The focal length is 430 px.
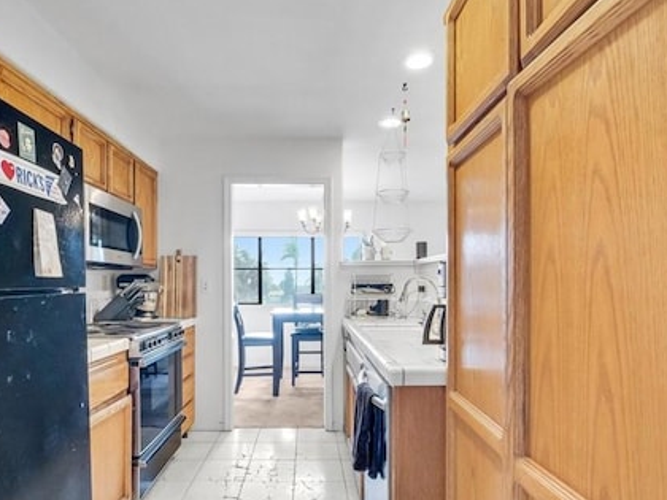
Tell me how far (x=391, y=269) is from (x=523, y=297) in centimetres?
290

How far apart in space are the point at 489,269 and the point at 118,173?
2.61m

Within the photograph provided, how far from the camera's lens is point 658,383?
0.55 m

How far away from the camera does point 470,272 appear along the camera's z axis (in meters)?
1.16

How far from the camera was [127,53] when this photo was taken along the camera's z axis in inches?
90.4

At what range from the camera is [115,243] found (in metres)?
2.69

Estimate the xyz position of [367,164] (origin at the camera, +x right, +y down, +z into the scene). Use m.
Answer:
(0.33, -0.86, 4.53)

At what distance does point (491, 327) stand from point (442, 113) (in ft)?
8.26

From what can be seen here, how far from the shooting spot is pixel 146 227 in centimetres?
328

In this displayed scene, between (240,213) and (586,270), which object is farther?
(240,213)

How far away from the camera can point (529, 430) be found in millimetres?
833

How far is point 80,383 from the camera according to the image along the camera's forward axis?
4.70 feet

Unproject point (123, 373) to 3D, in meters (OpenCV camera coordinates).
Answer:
(-1.06, 0.63, 2.08)

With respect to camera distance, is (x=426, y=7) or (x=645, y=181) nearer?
(x=645, y=181)

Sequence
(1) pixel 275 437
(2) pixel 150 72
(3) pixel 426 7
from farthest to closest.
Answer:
(1) pixel 275 437 > (2) pixel 150 72 > (3) pixel 426 7

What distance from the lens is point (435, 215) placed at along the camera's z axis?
22.4 feet

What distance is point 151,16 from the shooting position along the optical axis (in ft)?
6.54

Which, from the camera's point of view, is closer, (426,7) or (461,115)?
(461,115)

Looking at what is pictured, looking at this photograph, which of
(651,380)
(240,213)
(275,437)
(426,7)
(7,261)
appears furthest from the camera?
(240,213)

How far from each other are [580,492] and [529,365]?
8.9 inches

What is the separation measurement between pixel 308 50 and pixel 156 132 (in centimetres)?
169

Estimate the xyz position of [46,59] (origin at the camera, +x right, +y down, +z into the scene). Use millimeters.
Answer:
(-1342, -883, 2022)

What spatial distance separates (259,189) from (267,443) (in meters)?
3.43
